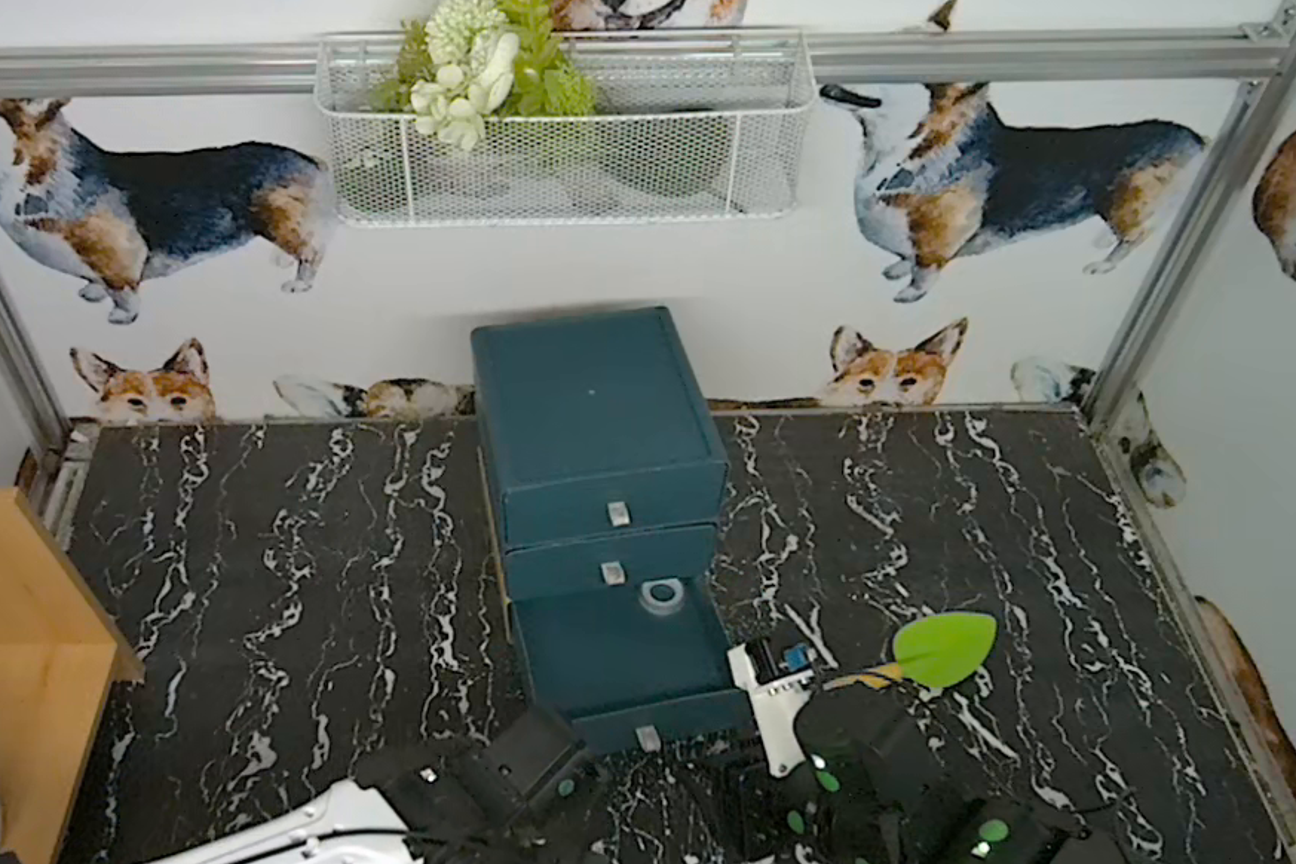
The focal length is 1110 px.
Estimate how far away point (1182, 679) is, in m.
1.029
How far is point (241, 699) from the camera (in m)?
1.022
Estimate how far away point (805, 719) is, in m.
0.668
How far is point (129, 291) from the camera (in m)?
1.137
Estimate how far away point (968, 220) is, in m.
1.104
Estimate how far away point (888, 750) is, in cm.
61.6
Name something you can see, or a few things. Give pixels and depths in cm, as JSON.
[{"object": "green fern white flowers", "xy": [474, 60], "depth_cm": 80.7}, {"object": "teal drawer cabinet", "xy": [603, 460], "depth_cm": 89.3}]
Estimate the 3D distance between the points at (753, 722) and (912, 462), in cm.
56.4
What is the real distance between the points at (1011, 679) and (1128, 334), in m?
0.425
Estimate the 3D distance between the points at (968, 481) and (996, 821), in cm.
63.0
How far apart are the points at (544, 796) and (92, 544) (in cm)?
66.9
